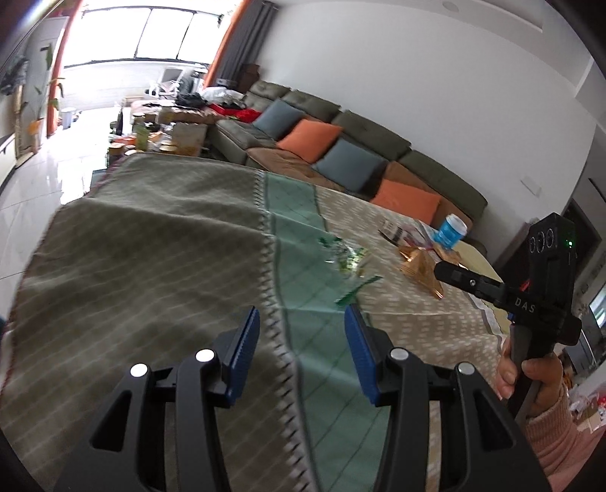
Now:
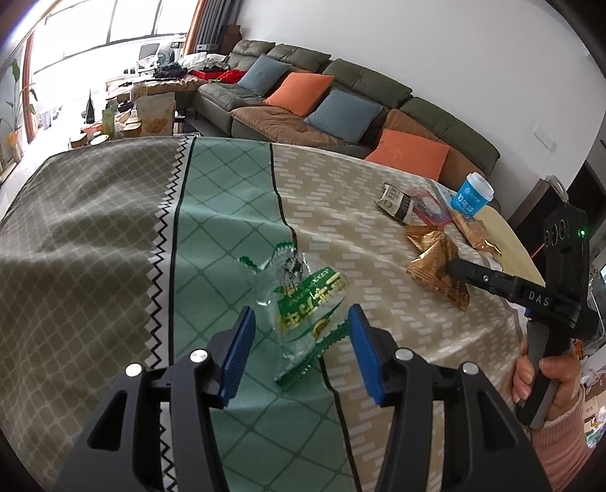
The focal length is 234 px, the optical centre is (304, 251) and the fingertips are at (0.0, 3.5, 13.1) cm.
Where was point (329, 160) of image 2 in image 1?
[350, 201]
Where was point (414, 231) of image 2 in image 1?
[404, 249]
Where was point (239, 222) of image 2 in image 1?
[308, 227]
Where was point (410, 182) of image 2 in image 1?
[402, 220]
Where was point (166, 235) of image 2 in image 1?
[268, 225]
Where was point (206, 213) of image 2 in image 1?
[288, 218]
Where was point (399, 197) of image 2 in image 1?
[394, 228]
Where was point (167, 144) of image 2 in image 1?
[246, 171]
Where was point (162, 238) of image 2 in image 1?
[266, 226]
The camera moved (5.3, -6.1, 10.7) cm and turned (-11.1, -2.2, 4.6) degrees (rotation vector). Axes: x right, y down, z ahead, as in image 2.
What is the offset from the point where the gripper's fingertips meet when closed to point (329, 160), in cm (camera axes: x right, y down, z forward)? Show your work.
Match in image 1: (350, 201)
Lens distortion: small
Without the rotation = (350, 201) rotated by (11.1, 2.2, -4.6) degrees = (356, 146)
Parallax in x = 356 − 329 = 27 px
Pixels from centre = 356 − 304 = 52 px
Depth = (focal length × move right − pixels from centre × move ahead) / parallax = (234 × 5.3 − 52 × 10.7) / 27 = (1240.2 − 556.4) / 27 = 683.8 / 27 = 25.3 cm
Right of the camera ≈ 2.9 cm
Down from the camera ≈ -10.5 cm
From the fingertips = (right, down, depth) − fingertips = (2.9, -10.5, 25.3) − (0.0, 3.5, 13.1) = (2.9, -14.0, 12.2) cm
If I closed now, would that point be between the fingertips? no
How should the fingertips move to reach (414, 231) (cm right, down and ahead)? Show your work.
Match in image 1: (404, 249)
Lens distortion: small
Without the rotation = (404, 249) rotated by (11.1, 2.2, -4.6) degrees = (415, 194)
Parallax in y = 194 − 231 = -37 px
Pixels from centre = 194 − 251 = -57 px
Depth = (focal length × move down − pixels from centre × move ahead) / parallax = (234 × (-6.1) − (-57) × 10.7) / (-37) = (-1427.4 − (-609.9)) / (-37) = -817.5 / (-37) = 22.1 cm
Right of the camera ≈ 11.2 cm
Down from the camera ≈ -2.1 cm
From the fingertips = (right, down, depth) − fingertips = (11.2, -2.1, 22.1) − (0.0, 3.5, 13.1) = (11.2, -5.6, 9.0) cm
If I closed now, would that point be between the fingertips? no
